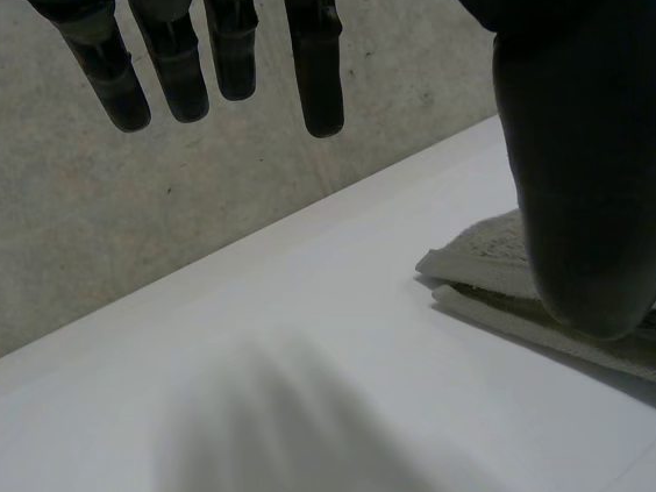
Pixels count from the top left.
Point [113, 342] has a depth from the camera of 44.5 cm.
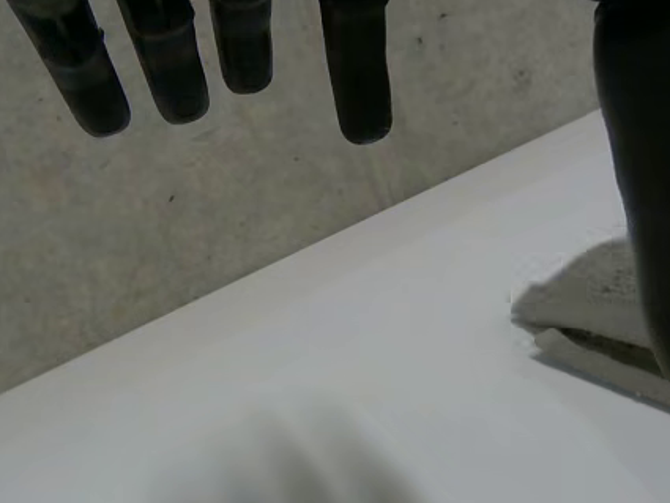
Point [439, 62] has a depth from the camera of 67.8 cm.
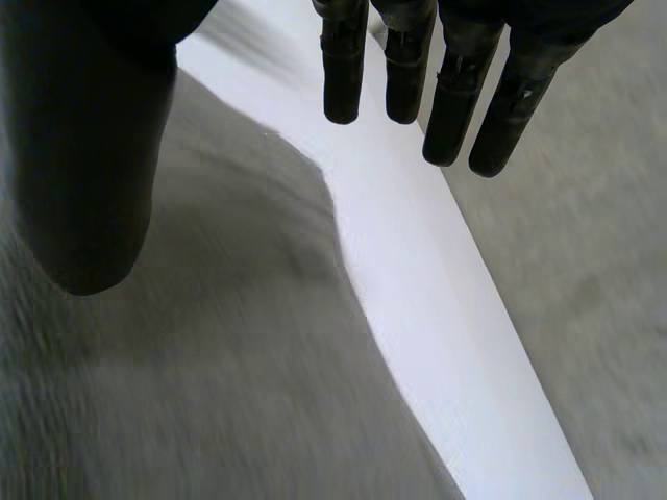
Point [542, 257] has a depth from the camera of 56.7 cm.
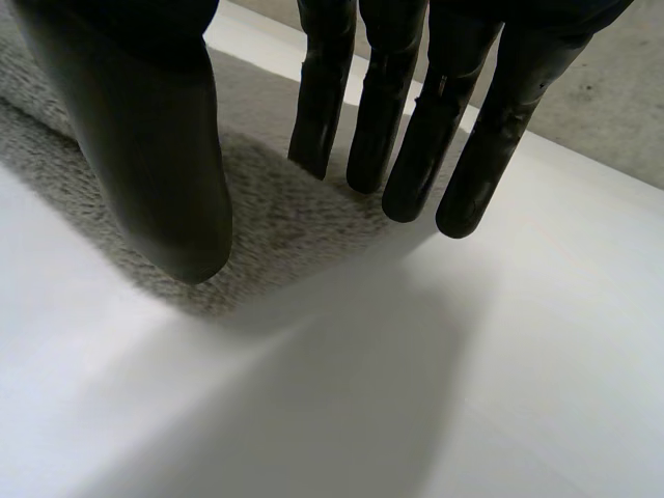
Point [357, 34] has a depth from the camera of 68.6 cm.
